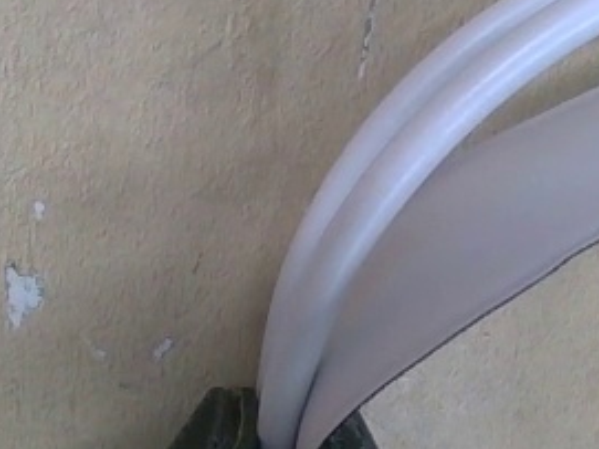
> Looking at this photo, what's the depth of point (403, 149)? No need to be exact.
Approximately 118 mm.
> Which one is more distant from the lens: point (219, 233) or point (321, 374)?
Point (219, 233).
> How distant is point (175, 326) from point (412, 155)? No need to be exact.
Approximately 51 mm.
